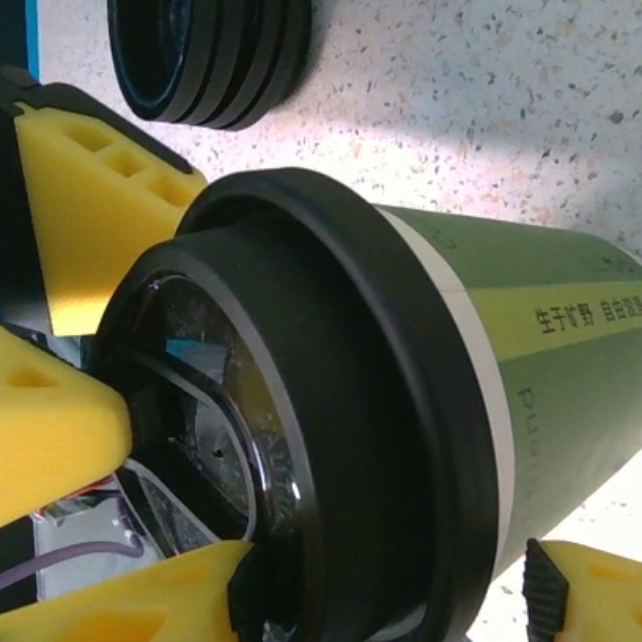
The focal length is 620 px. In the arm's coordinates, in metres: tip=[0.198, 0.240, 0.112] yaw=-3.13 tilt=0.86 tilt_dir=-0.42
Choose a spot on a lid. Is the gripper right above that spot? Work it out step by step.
Lid: at (337, 430)
Going straight down, the gripper lands at: (395, 570)
Gap right in the image ≈ 0.004 m
Gap up in the image ≈ 0.026 m
Image right, in the arm's axes = (cos(yaw), sin(yaw)) = (cos(-3.13), sin(-3.13)) = (-1.000, -0.012)
Image up, in the arm's axes = (-sin(yaw), cos(yaw)) = (0.012, -1.000)
Move = gap right × image right + gap up × image up = 0.004 × (-1.000, -0.012) + 0.026 × (0.012, -1.000) = (-0.004, -0.026) m
Target = tip + move = (0.198, 0.240) + (-0.004, -0.026) = (0.194, 0.214) m
Length of the move = √((-0.004)² + (-0.026)²) = 0.026 m
Lined up (within 0.02 m)? 0.026 ≥ 0.02, so no
